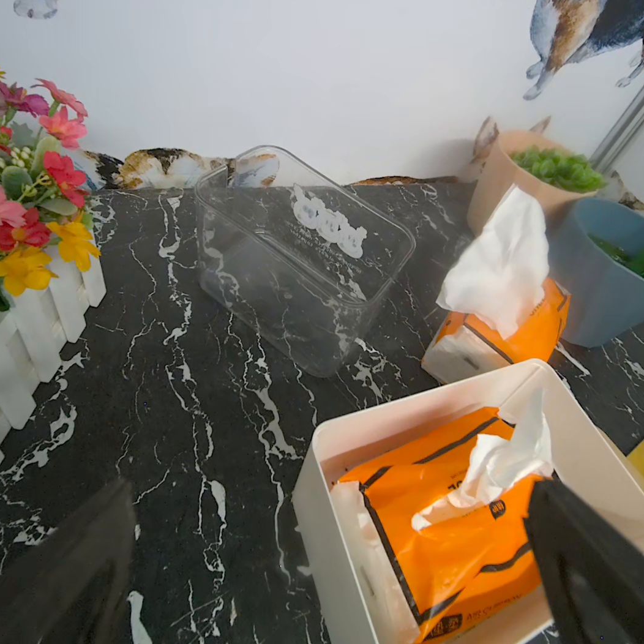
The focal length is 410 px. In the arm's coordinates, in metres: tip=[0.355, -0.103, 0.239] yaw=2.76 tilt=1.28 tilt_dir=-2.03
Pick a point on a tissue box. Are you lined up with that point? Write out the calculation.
Tissue box: pixel (356, 438)
Where the gripper would land if lowered vertically: (242, 639)
Gap right in the picture ≈ 0.053 m
Gap up in the picture ≈ 0.093 m
Picture right, in the arm's axes = (cos(yaw), sin(yaw)) = (cos(2.76), sin(2.76)) = (-0.928, 0.372)
Picture up, in the arm's axes = (-sin(yaw), cos(yaw)) = (-0.372, -0.928)
Move = gap right * picture right + gap up * picture up = 0.053 * (-0.928, 0.372) + 0.093 * (-0.372, -0.928) = (-0.084, -0.067) m
Target = tip + move = (0.355, -0.103) + (-0.084, -0.067) = (0.271, -0.170) m
Distance to move = sqrt((-0.084)^2 + (-0.067)^2) = 0.107 m
Lined up (within 0.02 m)? 0.107 >= 0.02, so no
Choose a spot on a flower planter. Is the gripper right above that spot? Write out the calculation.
Flower planter: pixel (617, 300)
Where the gripper would land if lowered vertically: (242, 639)
Gap right in the picture ≈ 0.330 m
Gap up in the picture ≈ 0.250 m
Picture right, in the arm's axes = (cos(yaw), sin(yaw)) = (cos(2.76), sin(2.76)) = (-0.928, 0.372)
Picture up, in the arm's axes = (-sin(yaw), cos(yaw)) = (-0.372, -0.928)
Move = gap right * picture right + gap up * picture up = 0.330 * (-0.928, 0.372) + 0.250 * (-0.372, -0.928) = (-0.399, -0.109) m
Target = tip + move = (0.355, -0.103) + (-0.399, -0.109) = (-0.044, -0.212) m
Distance to move = sqrt((-0.399)^2 + (-0.109)^2) = 0.414 m
Lined up (within 0.02 m)? 0.414 >= 0.02, so no
